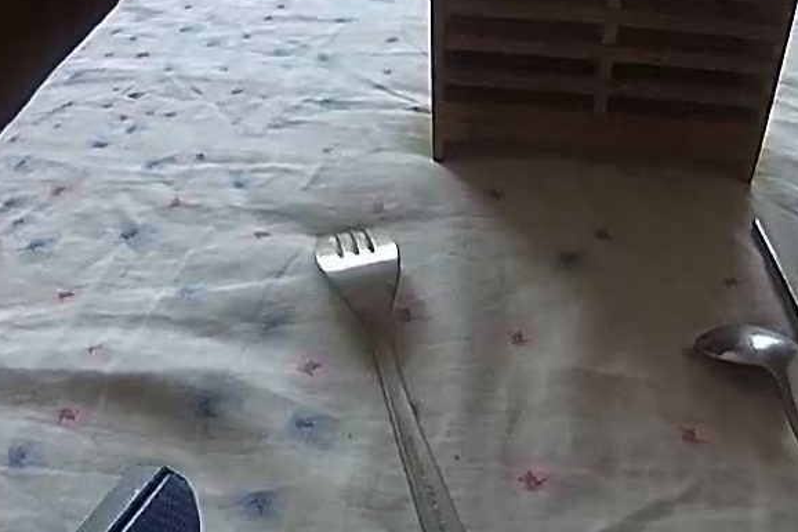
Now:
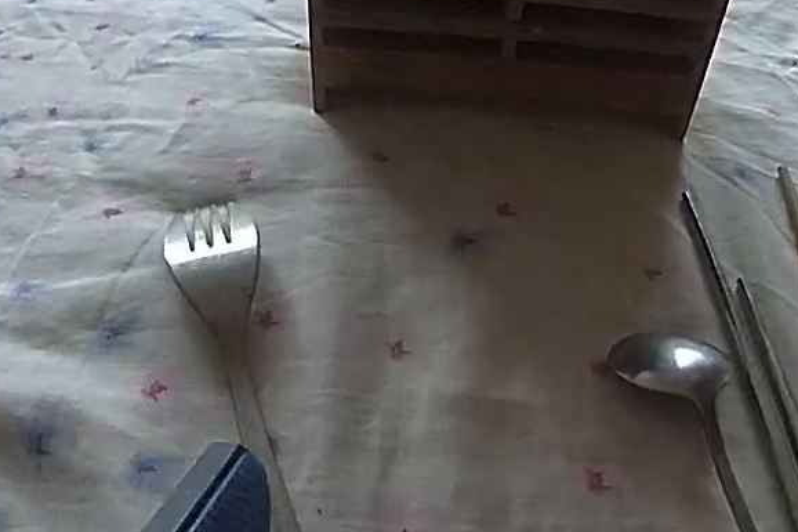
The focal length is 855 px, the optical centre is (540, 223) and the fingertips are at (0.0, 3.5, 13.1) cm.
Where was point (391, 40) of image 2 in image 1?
[502, 96]
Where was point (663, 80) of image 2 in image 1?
[731, 130]
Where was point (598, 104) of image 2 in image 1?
[677, 152]
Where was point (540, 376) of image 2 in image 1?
[639, 357]
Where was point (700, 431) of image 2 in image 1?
[777, 398]
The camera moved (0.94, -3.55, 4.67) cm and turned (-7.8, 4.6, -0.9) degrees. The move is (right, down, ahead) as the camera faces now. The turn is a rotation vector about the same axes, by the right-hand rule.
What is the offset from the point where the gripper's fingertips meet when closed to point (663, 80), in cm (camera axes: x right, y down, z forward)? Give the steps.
In image 1: (731, 130)
Lens distortion: small
Without the rotation = (731, 130) rotated by (7.8, -4.6, 0.9) degrees = (666, 14)
Disparity in y = 14 - 80 = -66 px
Pixels from centre = 14 - 223 = -209 px
Depth = (focal length * move down - pixels from centre * move ahead) / disparity = (855 * (-3.55) - (-209) * 4.67) / (-66) = (-3035.25 - (-976.03)) / (-66) = -2059.22 / (-66) = 31.2 cm
Right of the camera = (x - centre x) * depth / focal length = (663 - 540) * 31.2 / 855 = 4.5 cm
Down from the camera = (y - centre y) * depth / focal length = (80 - 223) * 31.2 / 855 = -5.2 cm
Offset = (right, down, depth) - fingertips = (4.5, -5.2, 31.2) - (0.0, 3.5, 13.1) = (4.5, -8.7, 18.1) cm
Between the fingers? no
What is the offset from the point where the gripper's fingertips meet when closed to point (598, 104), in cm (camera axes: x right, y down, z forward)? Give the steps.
In image 1: (677, 152)
Lens distortion: small
Without the rotation = (677, 152) rotated by (7.8, -4.6, 0.9) degrees = (611, 36)
Disparity in y = 36 - 104 = -68 px
Pixels from centre = 36 - 223 = -187 px
Depth = (focal length * move down - pixels from centre * move ahead) / disparity = (855 * (-3.55) - (-187) * 4.67) / (-68) = (-3035.25 - (-873.29)) / (-68) = -2161.96 / (-68) = 31.8 cm
Right of the camera = (x - centre x) * depth / focal length = (598 - 540) * 31.8 / 855 = 2.2 cm
Down from the camera = (y - centre y) * depth / focal length = (104 - 223) * 31.8 / 855 = -4.4 cm
Offset = (right, down, depth) - fingertips = (2.2, -4.4, 31.8) - (0.0, 3.5, 13.1) = (2.2, -7.9, 18.7) cm
Between the fingers? no
